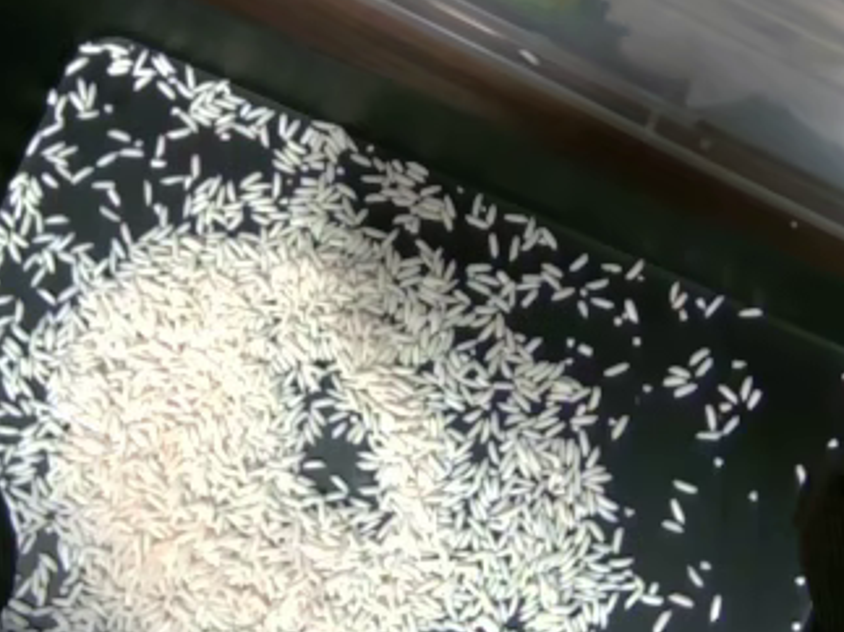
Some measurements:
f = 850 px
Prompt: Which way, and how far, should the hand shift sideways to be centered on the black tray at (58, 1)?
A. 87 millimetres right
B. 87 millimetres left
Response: B.

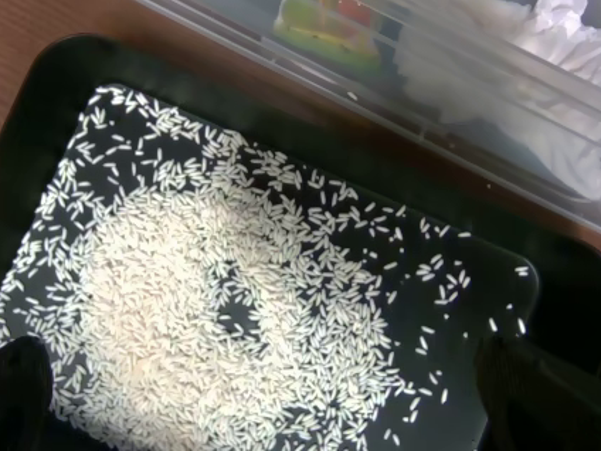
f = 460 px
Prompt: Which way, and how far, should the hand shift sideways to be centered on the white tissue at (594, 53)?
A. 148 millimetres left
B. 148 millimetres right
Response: B.

